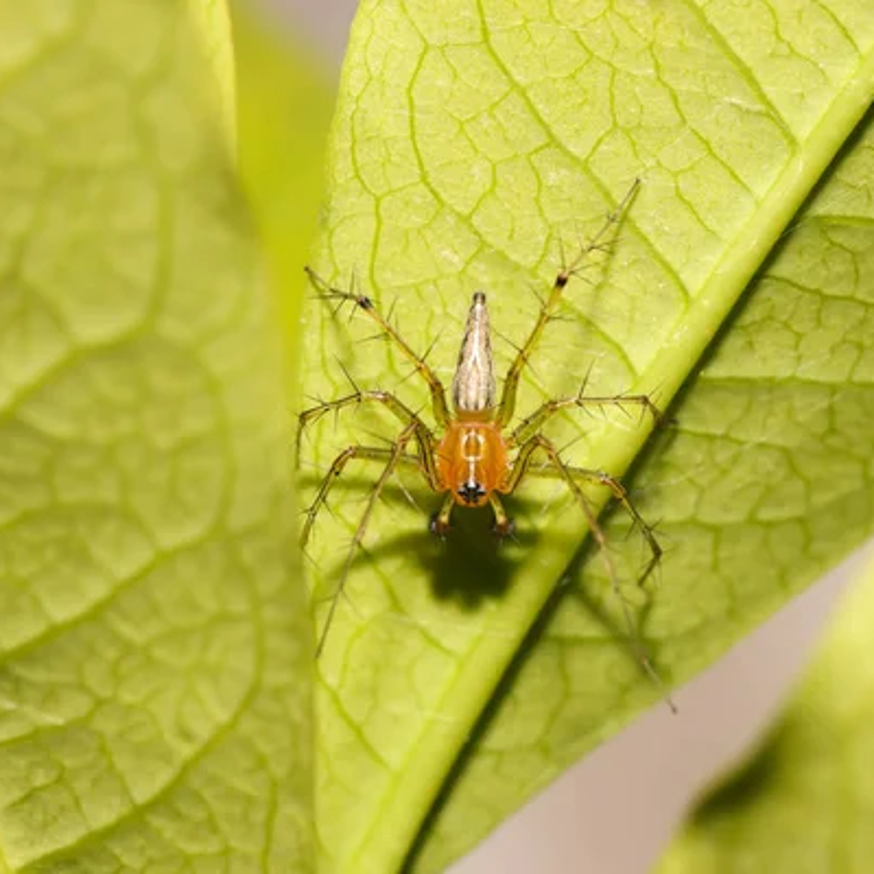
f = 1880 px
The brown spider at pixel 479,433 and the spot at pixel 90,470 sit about 2.9 cm from each other.
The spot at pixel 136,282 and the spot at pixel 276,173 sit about 2.5 cm from each other.
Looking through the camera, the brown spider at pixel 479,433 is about 8.5 cm away.
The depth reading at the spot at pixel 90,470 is 5.8 cm.
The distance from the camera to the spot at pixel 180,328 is 5.4 cm.
